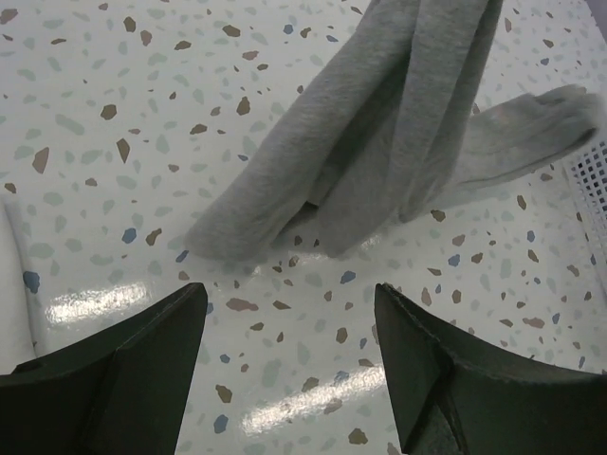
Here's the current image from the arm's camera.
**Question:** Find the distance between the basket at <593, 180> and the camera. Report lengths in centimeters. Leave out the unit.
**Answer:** 49.2

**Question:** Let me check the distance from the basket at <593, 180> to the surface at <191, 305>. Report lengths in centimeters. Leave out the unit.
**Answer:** 56.6

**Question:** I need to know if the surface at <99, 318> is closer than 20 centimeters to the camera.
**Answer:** no

